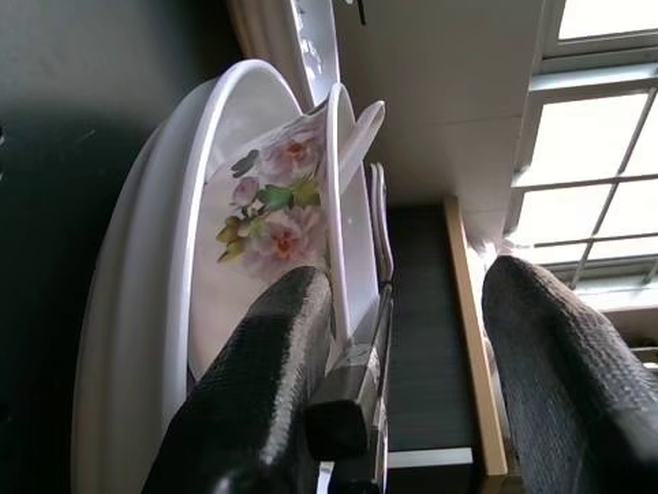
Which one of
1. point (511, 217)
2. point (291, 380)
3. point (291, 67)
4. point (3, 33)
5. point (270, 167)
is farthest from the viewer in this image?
point (511, 217)

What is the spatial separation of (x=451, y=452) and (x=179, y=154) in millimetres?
614

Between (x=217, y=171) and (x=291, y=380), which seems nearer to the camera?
(x=291, y=380)

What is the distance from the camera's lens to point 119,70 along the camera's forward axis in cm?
17.6

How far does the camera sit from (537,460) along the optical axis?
2.78 inches

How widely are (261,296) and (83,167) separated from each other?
8.0cm

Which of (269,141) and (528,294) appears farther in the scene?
(269,141)

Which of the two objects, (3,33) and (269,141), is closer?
(3,33)

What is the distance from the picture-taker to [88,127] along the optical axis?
0.506ft

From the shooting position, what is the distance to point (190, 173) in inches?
4.82

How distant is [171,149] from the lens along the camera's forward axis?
0.130m

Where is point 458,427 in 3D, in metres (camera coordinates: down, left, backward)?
(0.218, -0.156, -0.660)

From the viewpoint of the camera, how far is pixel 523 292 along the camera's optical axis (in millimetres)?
83

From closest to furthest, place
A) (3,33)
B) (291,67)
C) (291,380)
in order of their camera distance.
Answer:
(291,380), (3,33), (291,67)

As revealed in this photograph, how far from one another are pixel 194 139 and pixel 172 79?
0.096 metres

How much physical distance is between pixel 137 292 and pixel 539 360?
0.075 metres

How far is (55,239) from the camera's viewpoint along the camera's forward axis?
134mm

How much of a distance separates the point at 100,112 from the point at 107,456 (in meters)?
0.101

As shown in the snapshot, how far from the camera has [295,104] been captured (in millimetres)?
214

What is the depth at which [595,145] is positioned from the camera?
931mm

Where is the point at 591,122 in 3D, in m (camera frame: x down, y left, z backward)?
(-0.206, -0.434, -0.887)

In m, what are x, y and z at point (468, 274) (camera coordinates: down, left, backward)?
(0.039, -0.194, -0.756)

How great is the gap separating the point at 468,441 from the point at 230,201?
0.587 meters
